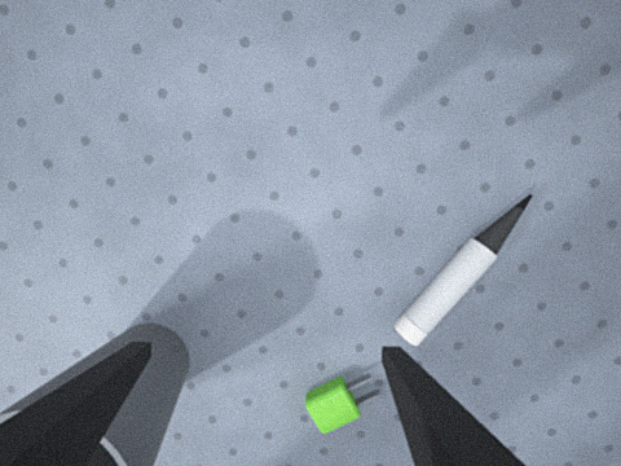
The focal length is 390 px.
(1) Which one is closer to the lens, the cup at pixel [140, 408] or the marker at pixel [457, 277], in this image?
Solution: cup
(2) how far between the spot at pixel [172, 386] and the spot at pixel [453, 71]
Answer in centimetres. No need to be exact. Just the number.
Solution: 24
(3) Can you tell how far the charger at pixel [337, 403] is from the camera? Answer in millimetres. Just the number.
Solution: 249
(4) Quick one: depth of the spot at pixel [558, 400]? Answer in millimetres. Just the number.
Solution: 268
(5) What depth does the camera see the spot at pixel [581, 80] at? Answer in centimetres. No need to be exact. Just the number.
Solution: 23
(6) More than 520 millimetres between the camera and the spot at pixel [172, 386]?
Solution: no
